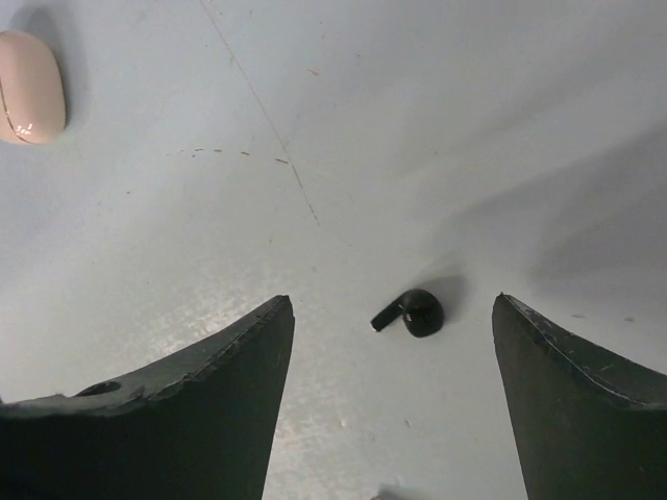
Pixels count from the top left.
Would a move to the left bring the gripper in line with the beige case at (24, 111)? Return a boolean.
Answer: true
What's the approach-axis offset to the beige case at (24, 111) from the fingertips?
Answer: roughly 10.8 centimetres
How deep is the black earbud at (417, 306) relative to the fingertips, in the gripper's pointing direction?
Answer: roughly 1.0 centimetres
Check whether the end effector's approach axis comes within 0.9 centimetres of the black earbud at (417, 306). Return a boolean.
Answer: false
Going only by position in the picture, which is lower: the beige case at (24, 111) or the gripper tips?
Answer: the gripper tips
